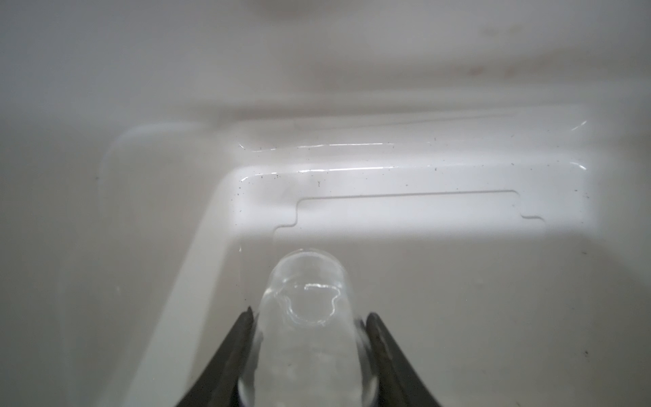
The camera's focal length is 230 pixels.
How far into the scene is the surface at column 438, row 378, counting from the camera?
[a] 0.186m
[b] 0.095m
[a]
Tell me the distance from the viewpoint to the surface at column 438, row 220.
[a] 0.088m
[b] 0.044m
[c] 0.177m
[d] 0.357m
[c]
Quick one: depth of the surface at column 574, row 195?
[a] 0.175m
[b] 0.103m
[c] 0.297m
[a]
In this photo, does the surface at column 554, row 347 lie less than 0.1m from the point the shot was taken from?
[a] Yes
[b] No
[b]
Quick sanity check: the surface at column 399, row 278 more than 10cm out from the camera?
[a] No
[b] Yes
[b]
